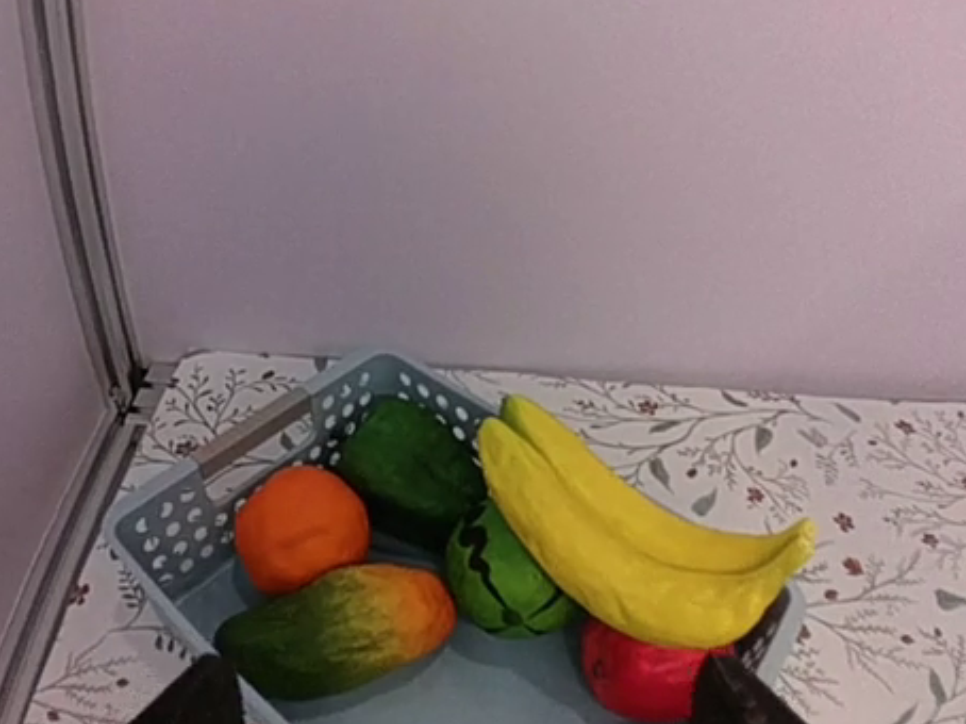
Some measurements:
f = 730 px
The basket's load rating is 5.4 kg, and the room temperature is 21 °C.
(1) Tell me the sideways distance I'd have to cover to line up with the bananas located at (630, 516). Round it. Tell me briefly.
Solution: Approximately 8 cm to the right.
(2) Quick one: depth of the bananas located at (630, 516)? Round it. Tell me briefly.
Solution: Roughly 33 cm.
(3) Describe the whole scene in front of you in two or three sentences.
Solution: A blue-grey plastic basket holding several fruits, which look like toys, sits on a white surface with a floral and leaf pattern. Inside are a pair of yellow bananas, an orange fruit, a small striped watermelon, a dark green fruit, a green and orange papaya-like fruit and a red fruit. A plain pale wall or panel stands behind the basket, with a metal frame on the left.
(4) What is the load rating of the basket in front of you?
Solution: 5.4 kg
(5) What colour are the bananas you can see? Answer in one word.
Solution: Yellow
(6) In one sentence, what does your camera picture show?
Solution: It shows a plastic basket of colourful, toy-like fruit on a floral-patterned surface in front of a plain pale panel.
